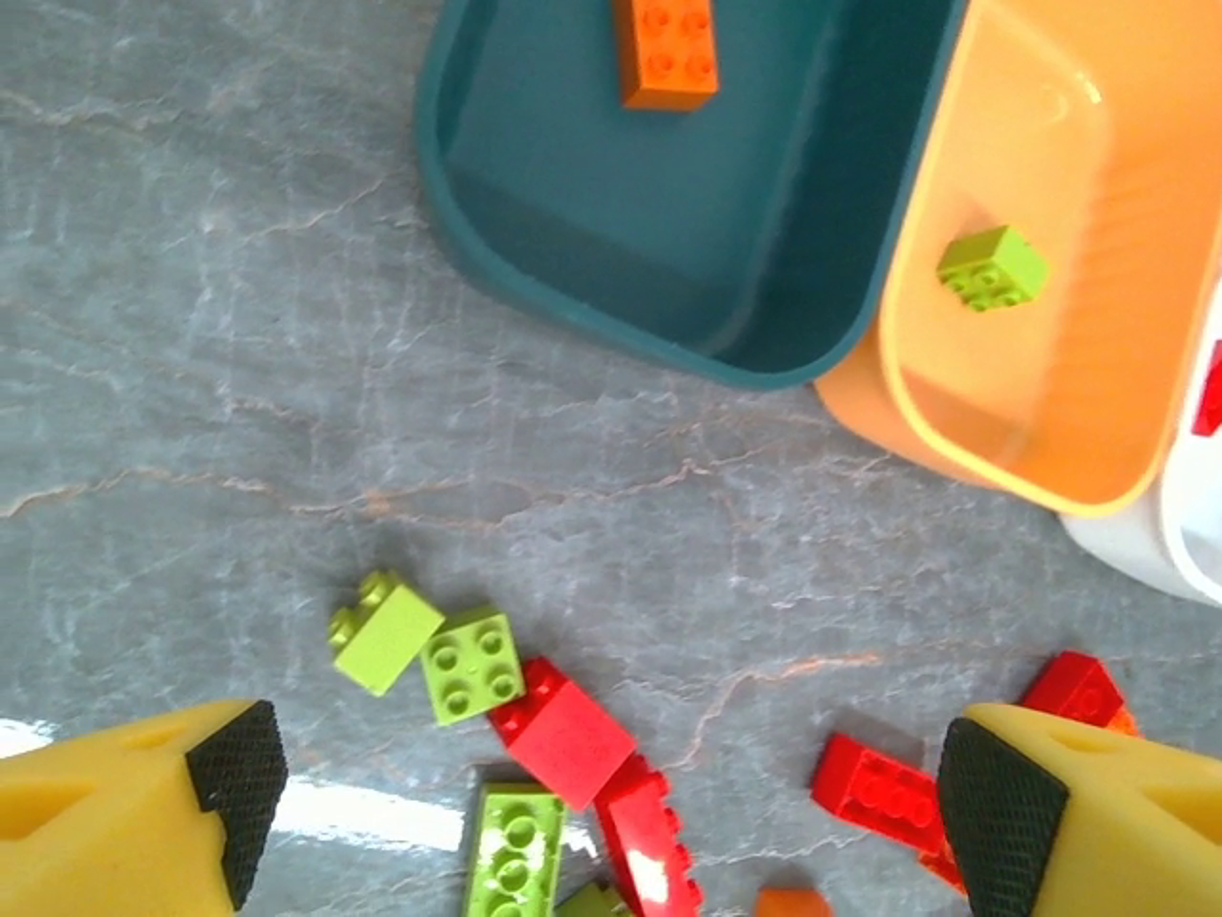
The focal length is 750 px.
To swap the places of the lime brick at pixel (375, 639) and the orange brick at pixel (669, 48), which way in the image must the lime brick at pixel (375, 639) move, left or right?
right
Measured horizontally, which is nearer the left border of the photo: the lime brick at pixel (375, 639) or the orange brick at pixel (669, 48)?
the lime brick
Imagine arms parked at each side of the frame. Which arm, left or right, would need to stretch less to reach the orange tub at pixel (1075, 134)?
right
